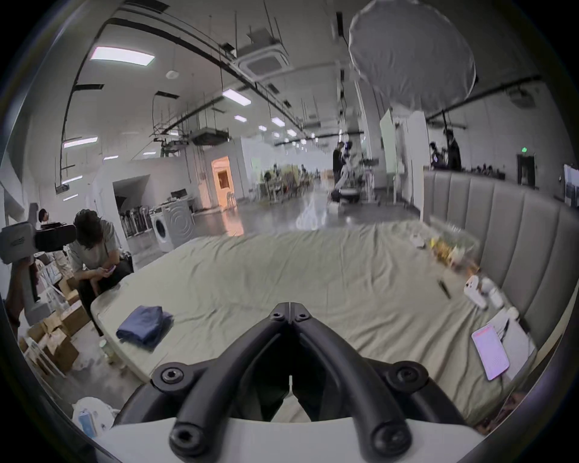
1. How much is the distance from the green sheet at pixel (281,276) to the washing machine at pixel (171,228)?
2.59 m.
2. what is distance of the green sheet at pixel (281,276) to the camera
0.69 m.
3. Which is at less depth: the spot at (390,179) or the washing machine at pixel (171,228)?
The washing machine at pixel (171,228).
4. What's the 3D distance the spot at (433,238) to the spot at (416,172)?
2.64 m.
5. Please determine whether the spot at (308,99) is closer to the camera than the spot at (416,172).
No.
